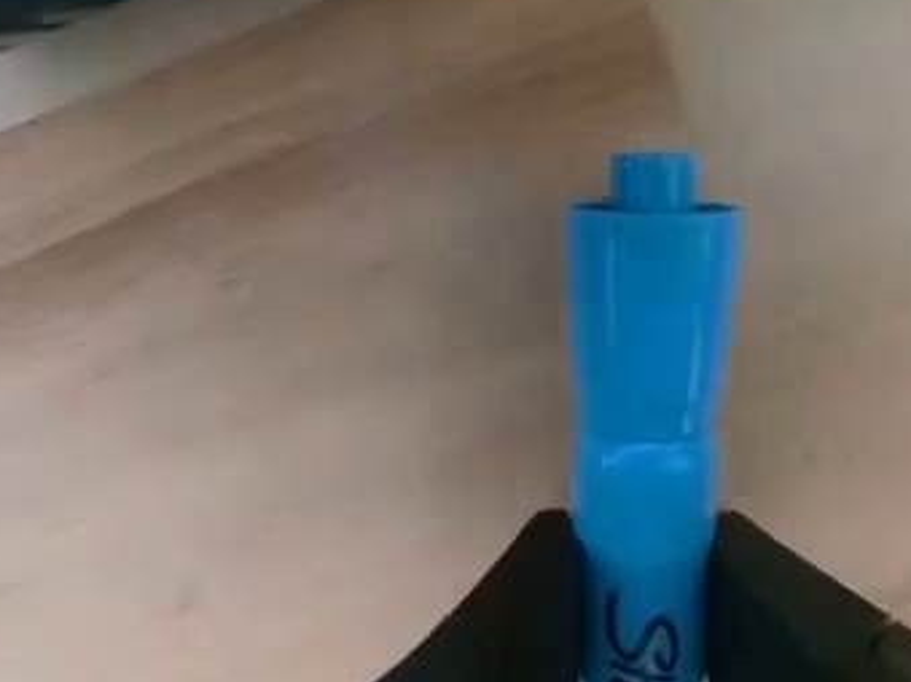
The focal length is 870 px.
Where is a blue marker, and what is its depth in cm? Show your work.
Position in the image: (646, 358)
Edge pixels: (572, 517), (712, 518)
Apparent size = √((712 − 572)² + (518 − 517)²) = 140 px
Actual size ≈ 1.5 cm
Distance from the camera = focal length × actual size ÷ apparent size = 870 × 1.5 ÷ 140 = 9.3 cm
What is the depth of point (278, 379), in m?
0.11
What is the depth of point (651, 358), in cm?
8.8
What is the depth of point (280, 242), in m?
0.11
